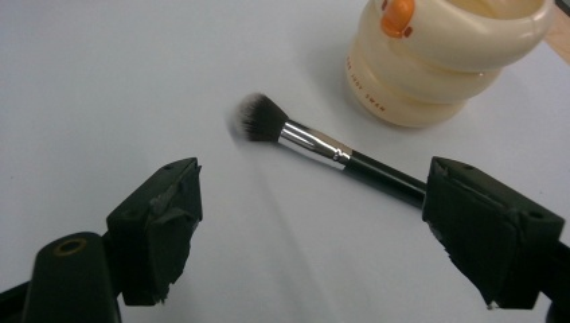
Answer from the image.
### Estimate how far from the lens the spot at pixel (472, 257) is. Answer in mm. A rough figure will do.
75

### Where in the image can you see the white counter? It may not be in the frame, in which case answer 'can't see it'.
(101, 81)

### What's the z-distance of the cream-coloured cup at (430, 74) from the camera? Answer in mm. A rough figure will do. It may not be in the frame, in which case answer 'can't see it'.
179

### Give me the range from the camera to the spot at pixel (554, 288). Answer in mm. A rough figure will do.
63

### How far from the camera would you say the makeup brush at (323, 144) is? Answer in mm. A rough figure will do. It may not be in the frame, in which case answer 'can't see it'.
203

